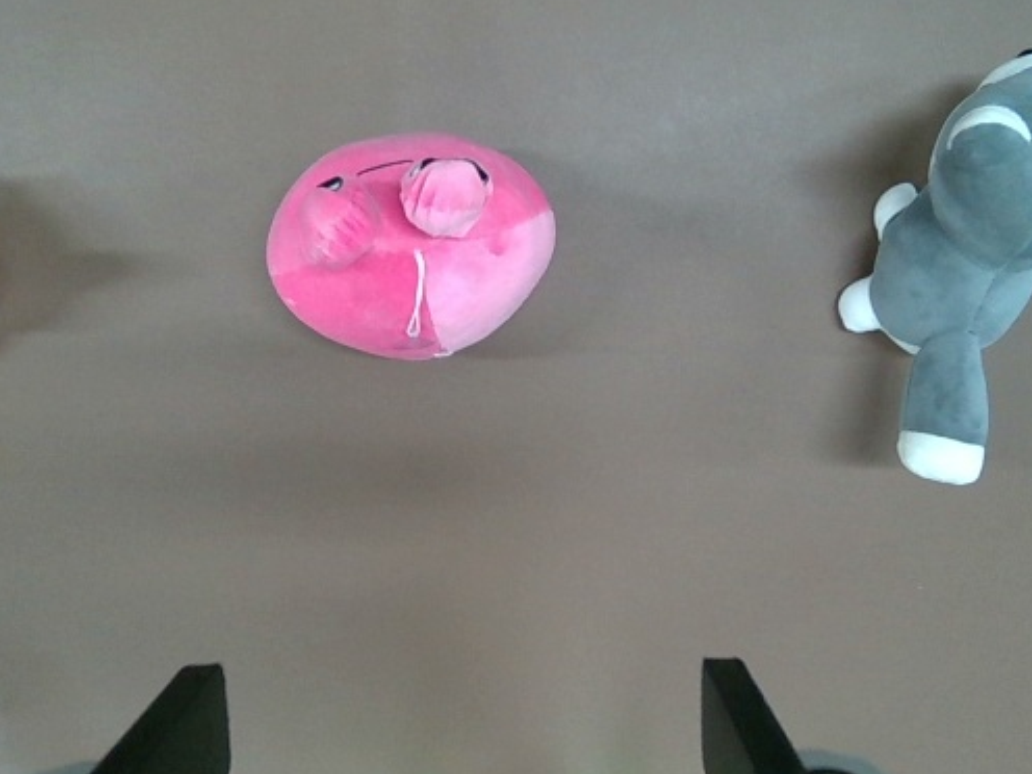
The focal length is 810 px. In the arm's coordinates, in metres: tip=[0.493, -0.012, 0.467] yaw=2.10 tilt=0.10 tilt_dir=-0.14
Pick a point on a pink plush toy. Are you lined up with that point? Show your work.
Pink plush toy: pixel (410, 242)
Going straight down, the gripper lands at: (535, 342)
Offset right in the image ≈ -0.066 m
Offset up in the image ≈ 0.081 m
Image right, in the arm's axes = (cos(yaw), sin(yaw)) = (cos(2.10), sin(2.10)) = (-0.505, 0.863)
Image up, in the arm's axes = (-sin(yaw), cos(yaw)) = (-0.863, -0.505)
Move = offset right × image right + offset up × image up = -0.066 × (-0.505, 0.863) + 0.081 × (-0.863, -0.505) = (-0.037, -0.098) m
Goal = tip + move = (0.493, -0.012) + (-0.037, -0.098) = (0.456, -0.110) m
Length of the move = √((-0.037)² + (-0.098)²) = 0.105 m
Lined up (within 0.02 m)? 0.105 ≥ 0.02, so no
